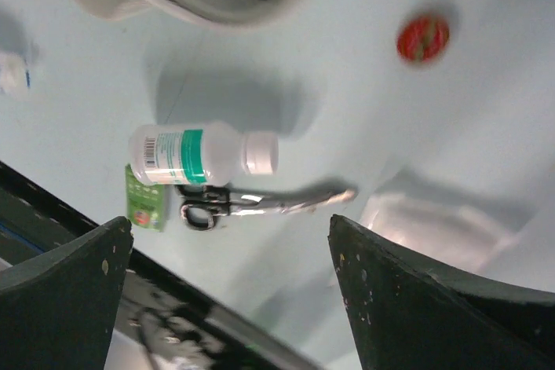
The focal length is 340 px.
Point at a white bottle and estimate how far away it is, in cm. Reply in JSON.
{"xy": [183, 154], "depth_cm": 22.2}
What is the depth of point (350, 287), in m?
0.123
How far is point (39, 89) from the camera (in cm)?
28.5
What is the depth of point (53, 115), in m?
0.294
